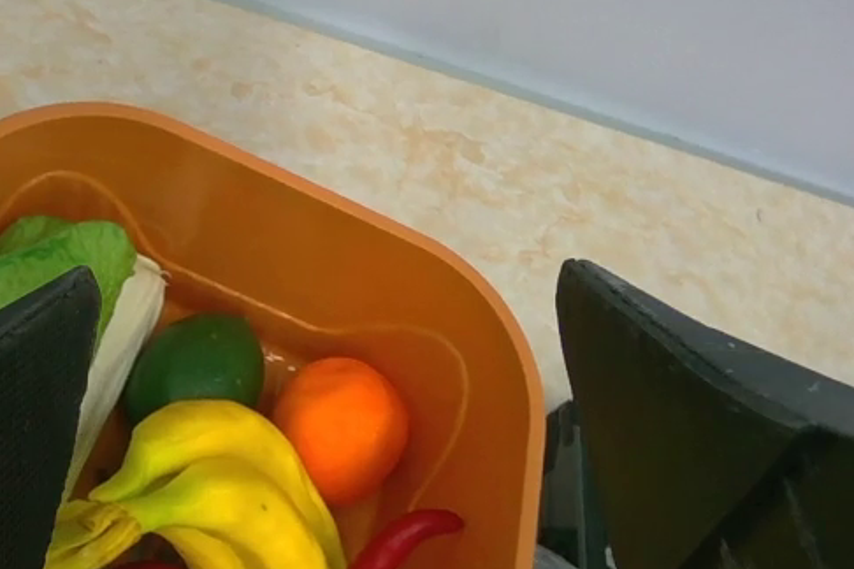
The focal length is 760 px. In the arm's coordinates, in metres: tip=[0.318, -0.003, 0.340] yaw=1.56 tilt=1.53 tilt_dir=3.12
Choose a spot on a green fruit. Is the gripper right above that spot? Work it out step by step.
Green fruit: at (194, 360)
Spot straight below the gripper: (167, 521)
Offset right in the image ≈ 0.008 m
Offset up in the image ≈ 0.085 m
Image right, in the arm's axes = (cos(yaw), sin(yaw)) = (cos(1.56), sin(1.56)) = (0.011, 1.000)
Image up, in the arm's axes = (-sin(yaw), cos(yaw)) = (-1.000, 0.011)
Move = offset right · image right + offset up · image up = 0.008 · (0.011, 1.000) + 0.085 · (-1.000, 0.011) = (-0.085, 0.009) m
Goal = tip + move = (0.318, -0.003) + (-0.085, 0.009) = (0.233, 0.006) m
Length of the move = √((-0.085)² + 0.009²) = 0.085 m
Lined up (within 0.02 m)? 0.085 ≥ 0.02, so no
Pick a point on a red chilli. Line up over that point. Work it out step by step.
Red chilli: at (401, 550)
Spot straight below the gripper: (167, 521)
Offset right in the image ≈ 0.101 m
Offset up in the image ≈ -0.002 m
Image right, in the arm's axes = (cos(yaw), sin(yaw)) = (cos(1.56), sin(1.56)) = (0.011, 1.000)
Image up, in the arm's axes = (-sin(yaw), cos(yaw)) = (-1.000, 0.011)
Move = offset right · image right + offset up · image up = 0.101 · (0.011, 1.000) + (-0.002) · (-1.000, 0.011) = (0.003, 0.101) m
Goal = tip + move = (0.318, -0.003) + (0.003, 0.101) = (0.321, 0.098) m
Length of the move = √(0.003² + 0.101²) = 0.101 m
Lined up already (within 0.02 m)? 0.101 ≥ 0.02, so no
